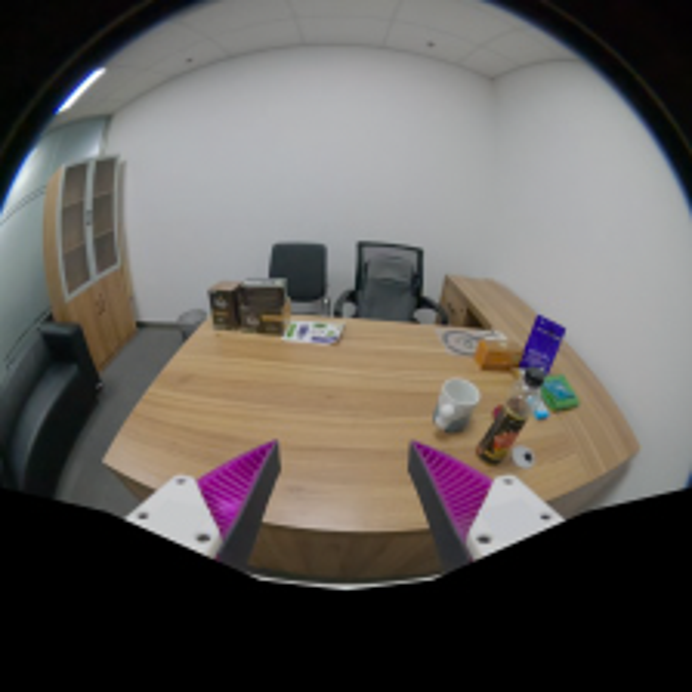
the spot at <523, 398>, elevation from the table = 17.4 cm.
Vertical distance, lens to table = 44.8 cm.
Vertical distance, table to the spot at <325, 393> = 0.0 cm.
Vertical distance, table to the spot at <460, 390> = 6.8 cm.
